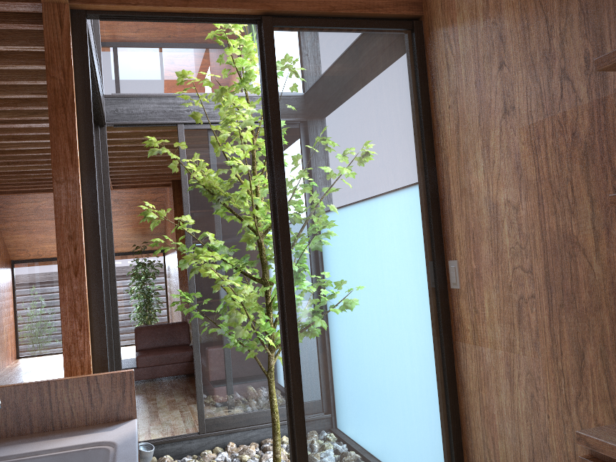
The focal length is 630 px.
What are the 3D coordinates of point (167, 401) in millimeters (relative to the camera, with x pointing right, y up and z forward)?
(-1289, -1565, 5866)

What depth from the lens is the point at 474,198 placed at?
104 inches

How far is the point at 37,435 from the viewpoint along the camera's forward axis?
167 cm

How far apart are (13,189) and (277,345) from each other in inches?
202

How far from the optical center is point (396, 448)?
2813mm

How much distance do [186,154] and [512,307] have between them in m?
2.98

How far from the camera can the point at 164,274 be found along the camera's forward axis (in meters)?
10.8

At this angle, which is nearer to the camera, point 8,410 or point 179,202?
point 8,410

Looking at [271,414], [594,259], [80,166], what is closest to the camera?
[594,259]

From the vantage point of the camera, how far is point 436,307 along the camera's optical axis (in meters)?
2.91

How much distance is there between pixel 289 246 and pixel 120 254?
27.8ft

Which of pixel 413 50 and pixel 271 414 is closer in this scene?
pixel 413 50

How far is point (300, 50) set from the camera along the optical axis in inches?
111

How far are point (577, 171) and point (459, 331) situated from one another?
1.05 m

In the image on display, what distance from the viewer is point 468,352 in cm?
277

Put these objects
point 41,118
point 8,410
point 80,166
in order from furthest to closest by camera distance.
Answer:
point 41,118
point 80,166
point 8,410

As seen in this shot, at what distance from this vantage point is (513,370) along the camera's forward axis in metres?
2.44

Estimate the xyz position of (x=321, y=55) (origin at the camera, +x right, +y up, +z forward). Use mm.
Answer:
(60, 789, 2835)

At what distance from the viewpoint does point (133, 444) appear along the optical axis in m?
1.50

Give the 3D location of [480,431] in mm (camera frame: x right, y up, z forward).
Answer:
(739, -858, 2716)

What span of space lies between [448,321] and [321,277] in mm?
635

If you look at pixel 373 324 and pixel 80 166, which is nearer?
pixel 80 166

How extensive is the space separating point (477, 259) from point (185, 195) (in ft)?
8.60
